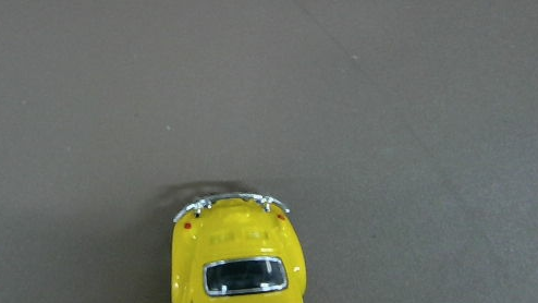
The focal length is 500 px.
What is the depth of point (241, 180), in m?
0.192
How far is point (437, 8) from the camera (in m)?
0.198
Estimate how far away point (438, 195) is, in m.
0.195
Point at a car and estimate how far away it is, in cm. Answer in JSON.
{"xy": [236, 255], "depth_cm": 16.3}
